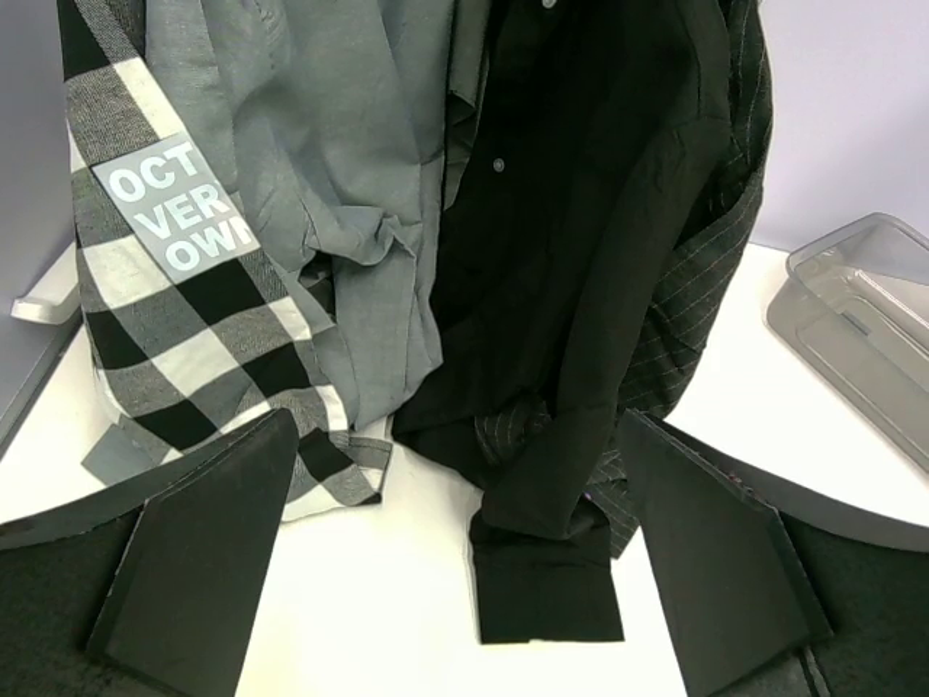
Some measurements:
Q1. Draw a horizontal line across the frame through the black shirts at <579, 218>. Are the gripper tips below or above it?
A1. The gripper tips appear below the black shirts at <579, 218> in the frame.

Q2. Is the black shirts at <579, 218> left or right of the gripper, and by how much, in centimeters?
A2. Something like 6.7 cm right.

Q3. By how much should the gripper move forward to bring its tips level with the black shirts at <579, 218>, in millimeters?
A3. That'd be 194 mm.

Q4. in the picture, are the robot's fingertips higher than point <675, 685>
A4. Yes.

